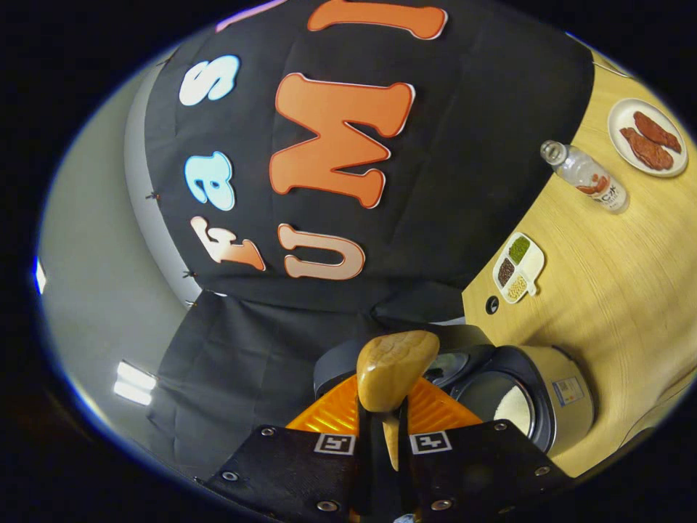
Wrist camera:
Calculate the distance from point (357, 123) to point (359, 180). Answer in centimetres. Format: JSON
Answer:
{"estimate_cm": 16.3}
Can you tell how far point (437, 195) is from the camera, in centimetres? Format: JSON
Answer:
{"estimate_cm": 52.8}
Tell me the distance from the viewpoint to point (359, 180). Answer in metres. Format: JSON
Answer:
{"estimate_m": 0.539}
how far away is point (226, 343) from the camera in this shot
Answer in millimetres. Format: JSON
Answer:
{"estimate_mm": 1064}
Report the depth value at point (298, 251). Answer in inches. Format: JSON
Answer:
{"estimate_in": 31.9}
